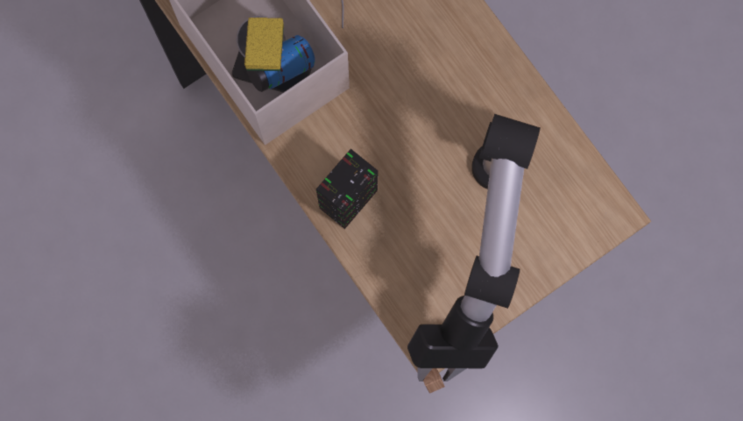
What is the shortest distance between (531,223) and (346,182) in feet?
1.301

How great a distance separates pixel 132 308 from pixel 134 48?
2.310 feet

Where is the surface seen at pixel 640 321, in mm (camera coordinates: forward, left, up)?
(3371, -699, -287)

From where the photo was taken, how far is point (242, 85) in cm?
254.5

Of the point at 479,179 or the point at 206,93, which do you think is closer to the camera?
the point at 479,179

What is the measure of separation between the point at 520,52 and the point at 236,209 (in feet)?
3.688

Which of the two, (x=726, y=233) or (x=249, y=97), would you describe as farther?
(x=726, y=233)

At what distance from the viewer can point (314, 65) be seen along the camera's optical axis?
2.554 metres

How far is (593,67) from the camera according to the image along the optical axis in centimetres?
350.4

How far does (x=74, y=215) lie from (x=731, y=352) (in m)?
1.749

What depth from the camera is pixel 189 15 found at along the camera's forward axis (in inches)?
100.44

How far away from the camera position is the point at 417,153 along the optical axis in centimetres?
252.3

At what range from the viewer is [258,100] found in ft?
8.332

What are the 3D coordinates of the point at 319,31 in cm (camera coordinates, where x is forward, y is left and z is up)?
(242.8, 9.7, 33.5)

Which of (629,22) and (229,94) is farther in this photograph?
(629,22)

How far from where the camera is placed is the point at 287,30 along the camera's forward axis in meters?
2.568

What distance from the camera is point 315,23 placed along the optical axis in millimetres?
2409
